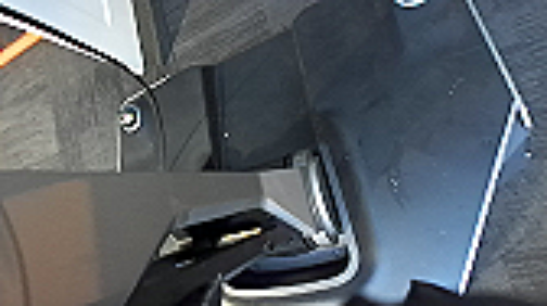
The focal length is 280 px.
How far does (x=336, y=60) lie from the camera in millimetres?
432

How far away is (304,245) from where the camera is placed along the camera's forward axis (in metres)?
0.342

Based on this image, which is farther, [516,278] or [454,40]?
[516,278]

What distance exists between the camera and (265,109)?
0.504 meters

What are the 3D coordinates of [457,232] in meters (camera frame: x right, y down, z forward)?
(0.225, 0.091, 0.332)

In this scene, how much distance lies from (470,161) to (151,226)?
363 millimetres

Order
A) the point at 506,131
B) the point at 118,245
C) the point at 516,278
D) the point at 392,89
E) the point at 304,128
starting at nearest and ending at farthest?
the point at 118,245, the point at 506,131, the point at 392,89, the point at 304,128, the point at 516,278

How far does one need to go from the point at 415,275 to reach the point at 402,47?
0.985 feet

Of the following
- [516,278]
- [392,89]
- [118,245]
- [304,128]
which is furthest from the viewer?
[516,278]

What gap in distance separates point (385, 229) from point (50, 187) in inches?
14.13

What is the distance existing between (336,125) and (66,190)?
14.19 inches

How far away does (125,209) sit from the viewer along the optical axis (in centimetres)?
12.4

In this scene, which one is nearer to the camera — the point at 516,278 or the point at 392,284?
the point at 392,284

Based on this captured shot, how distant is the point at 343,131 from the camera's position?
0.407 m

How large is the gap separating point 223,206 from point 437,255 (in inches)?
11.21

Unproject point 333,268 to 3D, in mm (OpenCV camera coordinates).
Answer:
(95, 158, 396)

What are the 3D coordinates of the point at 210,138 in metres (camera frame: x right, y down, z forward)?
(-0.099, -0.031, 0.506)

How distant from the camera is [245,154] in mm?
494

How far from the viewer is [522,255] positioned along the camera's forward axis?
540 millimetres

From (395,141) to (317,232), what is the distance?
0.543ft

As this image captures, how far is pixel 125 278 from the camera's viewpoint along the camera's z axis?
11.4cm

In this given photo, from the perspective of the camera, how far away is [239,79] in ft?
1.810

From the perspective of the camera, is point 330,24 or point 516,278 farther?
point 516,278
